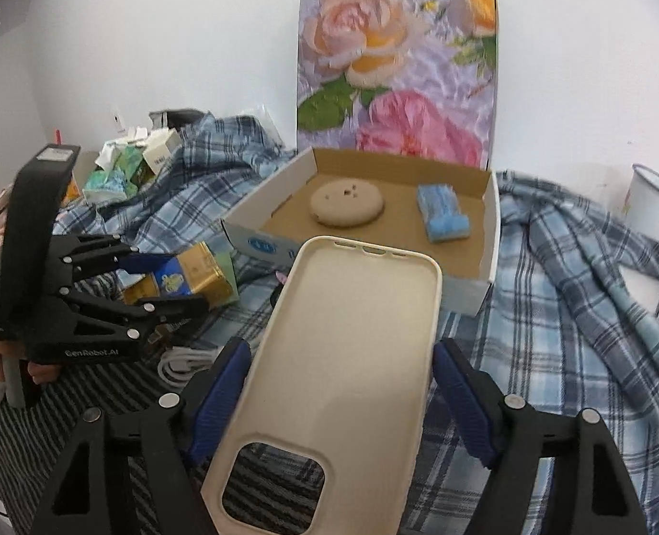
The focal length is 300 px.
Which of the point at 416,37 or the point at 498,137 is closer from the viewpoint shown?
the point at 416,37

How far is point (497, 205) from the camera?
232 millimetres

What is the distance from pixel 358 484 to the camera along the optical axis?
3.19 inches

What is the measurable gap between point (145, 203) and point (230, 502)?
0.392m

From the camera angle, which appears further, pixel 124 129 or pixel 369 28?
pixel 124 129

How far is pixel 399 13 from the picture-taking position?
0.271 m

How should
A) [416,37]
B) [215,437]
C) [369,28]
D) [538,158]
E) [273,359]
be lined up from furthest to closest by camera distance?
[538,158] → [369,28] → [416,37] → [273,359] → [215,437]

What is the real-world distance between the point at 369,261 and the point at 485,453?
0.332ft

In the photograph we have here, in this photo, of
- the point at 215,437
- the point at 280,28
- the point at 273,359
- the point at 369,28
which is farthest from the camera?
the point at 280,28

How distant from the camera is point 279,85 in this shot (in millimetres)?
459

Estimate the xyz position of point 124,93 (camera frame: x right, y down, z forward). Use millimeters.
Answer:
(-682, -569, 666)

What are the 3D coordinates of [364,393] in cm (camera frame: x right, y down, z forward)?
(1.3, 4.7, 10.2)

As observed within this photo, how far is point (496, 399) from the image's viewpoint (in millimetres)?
70

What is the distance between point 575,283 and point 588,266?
32 mm

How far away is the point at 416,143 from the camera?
0.350 meters

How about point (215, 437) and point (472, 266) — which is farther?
point (472, 266)

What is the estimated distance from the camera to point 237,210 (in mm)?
278

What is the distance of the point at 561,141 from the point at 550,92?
0.076 metres

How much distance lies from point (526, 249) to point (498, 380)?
14.4cm

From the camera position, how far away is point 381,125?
36.4cm

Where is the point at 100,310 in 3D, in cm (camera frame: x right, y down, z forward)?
(-13.8, 2.6, 13.6)

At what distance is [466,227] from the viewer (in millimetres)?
249

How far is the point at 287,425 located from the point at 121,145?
0.561 m
